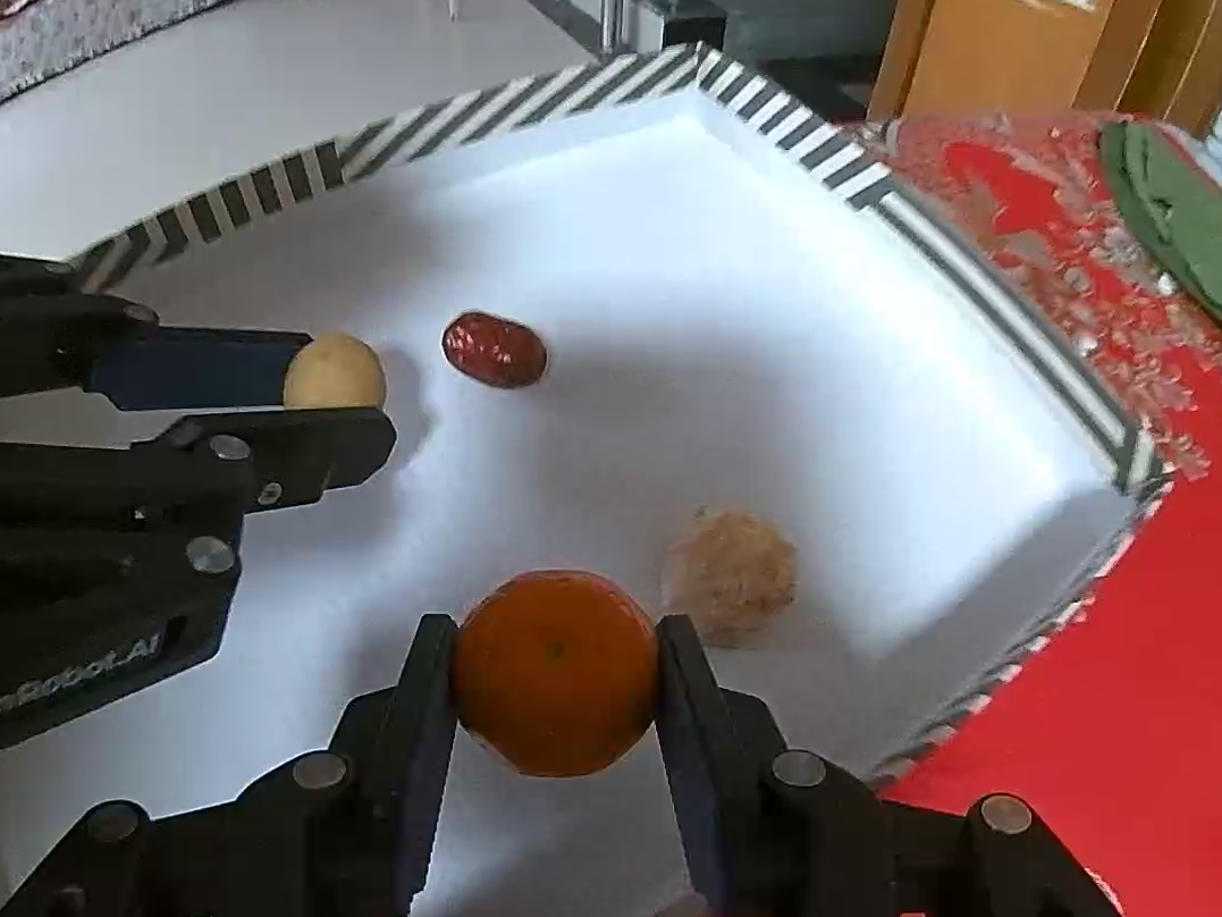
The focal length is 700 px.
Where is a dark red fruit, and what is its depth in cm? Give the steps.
Position in the image: (502, 353)
Endpoints: (443, 334), (545, 367)
Size in the image = √((545 - 443)² + (367 - 334)²) = 107 px
True size ≈ 2.8 cm
Depth = focal length · true size / size in the image = 700 · 2.8 / 107 = 18.3 cm
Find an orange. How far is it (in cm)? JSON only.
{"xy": [551, 675], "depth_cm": 10.1}
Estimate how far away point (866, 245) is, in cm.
20.4
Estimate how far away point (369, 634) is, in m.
0.15
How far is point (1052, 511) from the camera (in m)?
0.16
